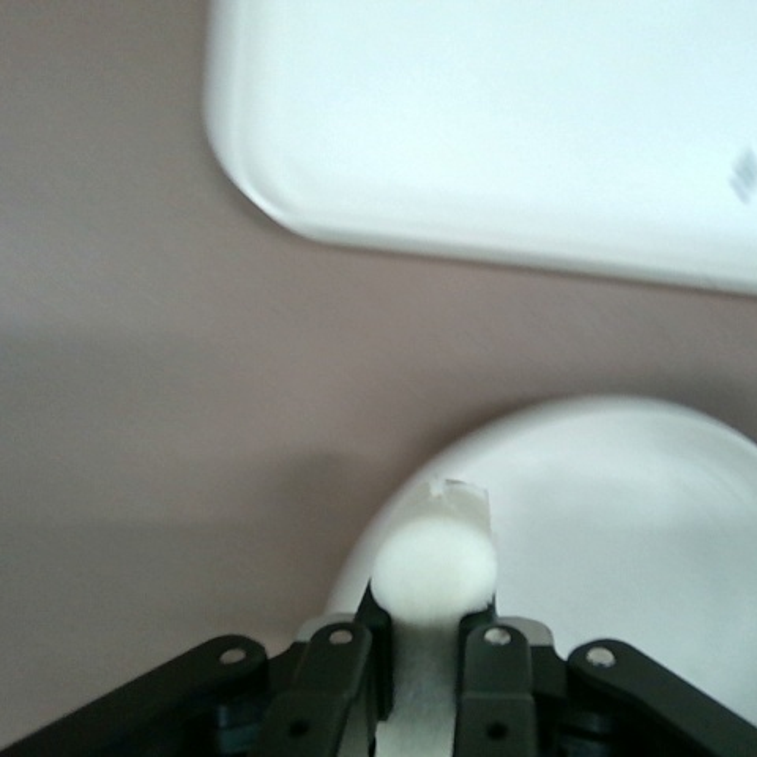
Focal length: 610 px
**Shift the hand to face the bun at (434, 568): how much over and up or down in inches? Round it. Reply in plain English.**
Centering the claw on the bun at (434, 568) means moving it 0 inches right and 1 inch up.

